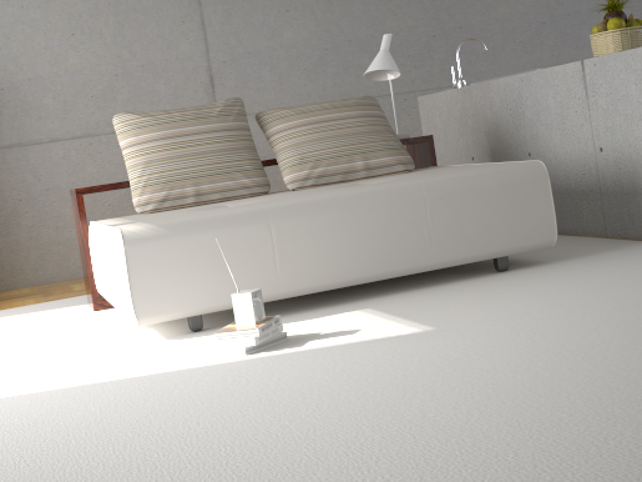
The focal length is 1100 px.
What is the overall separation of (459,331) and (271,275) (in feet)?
4.00

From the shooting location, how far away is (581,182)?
6387 millimetres

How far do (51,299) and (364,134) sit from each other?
2.50 metres

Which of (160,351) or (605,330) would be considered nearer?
(605,330)

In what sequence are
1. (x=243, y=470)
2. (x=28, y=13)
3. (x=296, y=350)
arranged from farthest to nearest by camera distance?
(x=28, y=13), (x=296, y=350), (x=243, y=470)

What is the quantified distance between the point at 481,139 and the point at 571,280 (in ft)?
9.19

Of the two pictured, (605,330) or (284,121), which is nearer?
(605,330)

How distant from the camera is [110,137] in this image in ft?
28.7

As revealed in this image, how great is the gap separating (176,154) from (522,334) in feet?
9.68

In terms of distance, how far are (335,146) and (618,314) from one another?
2.75 meters

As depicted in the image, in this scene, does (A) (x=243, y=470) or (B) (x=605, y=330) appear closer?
(A) (x=243, y=470)

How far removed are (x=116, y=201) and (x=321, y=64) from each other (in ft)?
6.74

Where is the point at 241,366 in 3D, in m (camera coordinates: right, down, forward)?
(-0.29, 0.46, 4.08)

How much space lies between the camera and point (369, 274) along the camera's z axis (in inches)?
205

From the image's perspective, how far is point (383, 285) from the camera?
567 centimetres

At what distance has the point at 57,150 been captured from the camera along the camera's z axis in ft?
28.4

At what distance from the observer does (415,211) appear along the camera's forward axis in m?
5.25

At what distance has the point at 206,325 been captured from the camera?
5.23 meters

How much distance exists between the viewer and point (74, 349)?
5118 mm

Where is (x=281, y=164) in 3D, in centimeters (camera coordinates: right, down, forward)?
(-23, -45, 641)

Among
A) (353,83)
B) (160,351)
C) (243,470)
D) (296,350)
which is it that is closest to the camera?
(243,470)

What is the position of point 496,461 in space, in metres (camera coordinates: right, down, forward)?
(0.40, 0.50, 2.50)

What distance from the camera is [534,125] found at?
268 inches
